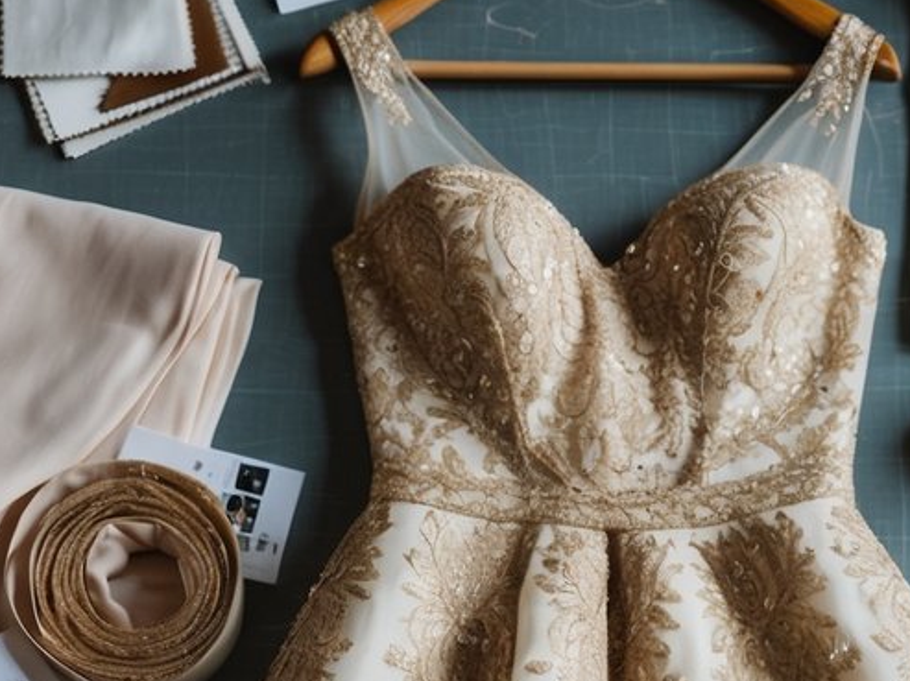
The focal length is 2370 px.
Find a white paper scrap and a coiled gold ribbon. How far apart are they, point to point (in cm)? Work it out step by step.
White paper scrap: pixel (237, 493), depth ~ 166.8 cm
Coiled gold ribbon: pixel (126, 580), depth ~ 163.3 cm
Offset in the image plane ~ 9.3 cm
Depth offset = 166.8 - 163.3 = 3.5 cm
Distance = sqrt(offset in the image plane**2 + depth offset**2) = sqrt(9.3**2 + 3.5**2) = 9.9 cm
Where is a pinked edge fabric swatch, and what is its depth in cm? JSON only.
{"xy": [172, 91], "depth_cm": 176.4}
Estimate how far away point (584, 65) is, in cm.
175.7
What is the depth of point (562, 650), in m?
1.499
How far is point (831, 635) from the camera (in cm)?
150.5
